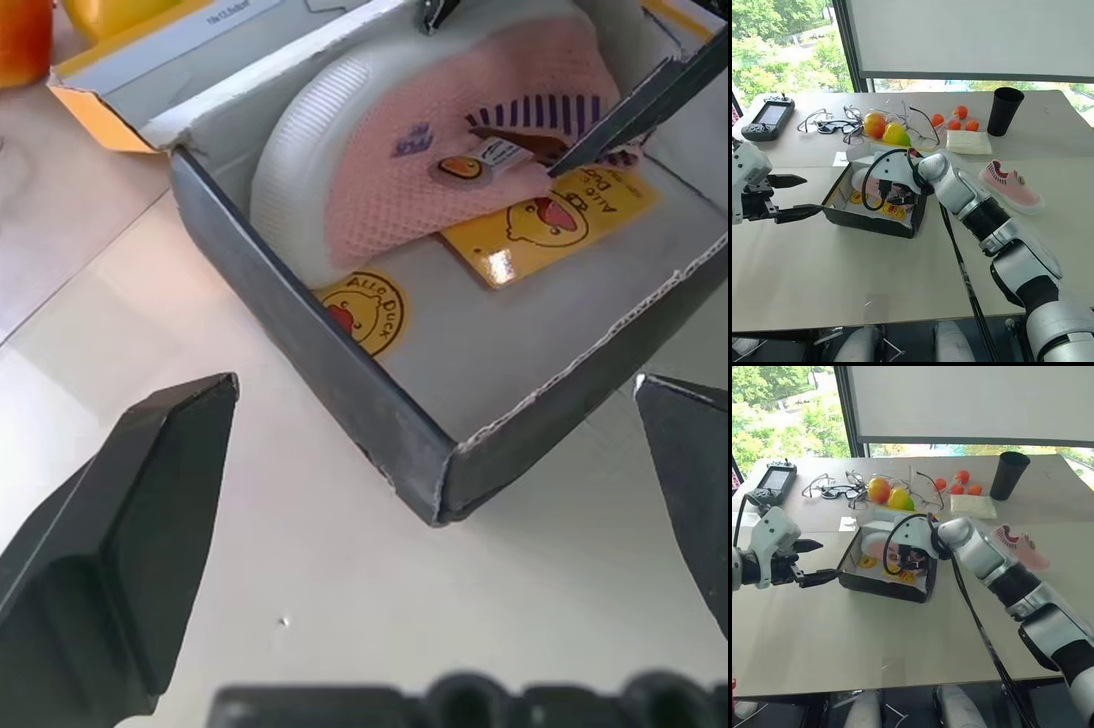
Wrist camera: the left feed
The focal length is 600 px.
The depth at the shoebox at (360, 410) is 15.9cm.
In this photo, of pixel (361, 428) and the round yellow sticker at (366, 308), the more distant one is the round yellow sticker at (366, 308).
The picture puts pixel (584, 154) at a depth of 21.3cm.
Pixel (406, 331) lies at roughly 22.2cm from the camera.
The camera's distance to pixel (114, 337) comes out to 23.2cm.
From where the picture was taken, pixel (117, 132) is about 20.1cm away.
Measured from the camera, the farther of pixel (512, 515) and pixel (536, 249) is pixel (536, 249).
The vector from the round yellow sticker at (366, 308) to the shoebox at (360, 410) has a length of 7.5cm.
